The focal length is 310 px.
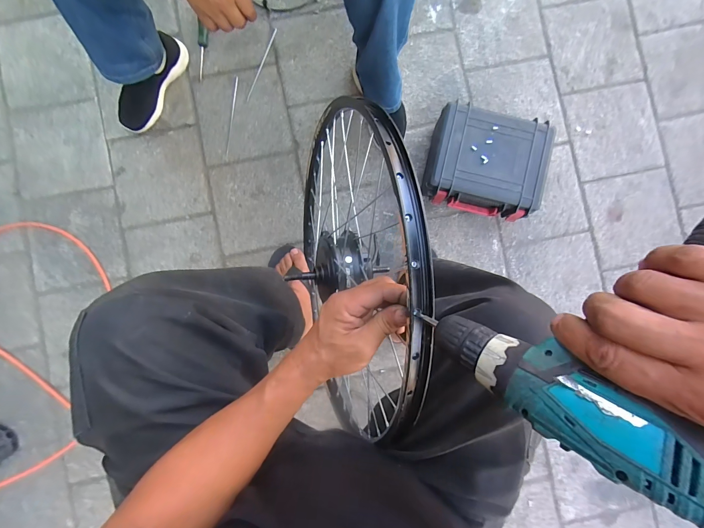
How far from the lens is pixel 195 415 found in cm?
37.2

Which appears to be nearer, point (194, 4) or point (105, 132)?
point (194, 4)

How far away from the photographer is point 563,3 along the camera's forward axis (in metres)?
0.92

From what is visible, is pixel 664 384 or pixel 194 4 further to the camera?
pixel 194 4

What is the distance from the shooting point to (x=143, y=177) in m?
0.82

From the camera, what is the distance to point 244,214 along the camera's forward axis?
0.81 metres

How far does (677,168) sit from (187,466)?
1.28m

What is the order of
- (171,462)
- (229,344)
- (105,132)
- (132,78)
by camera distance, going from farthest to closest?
(105,132)
(132,78)
(229,344)
(171,462)

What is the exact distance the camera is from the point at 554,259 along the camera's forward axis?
0.81 metres

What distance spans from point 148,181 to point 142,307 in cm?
62.1

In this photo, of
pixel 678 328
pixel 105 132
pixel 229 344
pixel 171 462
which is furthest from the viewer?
pixel 105 132

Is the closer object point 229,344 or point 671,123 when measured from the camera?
point 229,344

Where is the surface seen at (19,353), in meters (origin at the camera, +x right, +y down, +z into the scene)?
(-0.797, 0.215, 0.748)

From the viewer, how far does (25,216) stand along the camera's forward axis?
78.5 cm

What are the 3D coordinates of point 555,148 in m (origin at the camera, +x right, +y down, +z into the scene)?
(0.563, -0.319, 0.862)

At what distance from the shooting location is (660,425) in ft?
0.54

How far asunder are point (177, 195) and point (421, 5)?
86.4 cm

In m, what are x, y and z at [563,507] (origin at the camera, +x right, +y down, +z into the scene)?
(0.561, 0.646, 0.828)

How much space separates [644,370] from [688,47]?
4.392ft

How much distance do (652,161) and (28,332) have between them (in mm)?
1693

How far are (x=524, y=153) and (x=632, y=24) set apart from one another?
0.67 metres

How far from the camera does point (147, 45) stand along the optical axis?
718 mm

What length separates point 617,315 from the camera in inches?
6.84
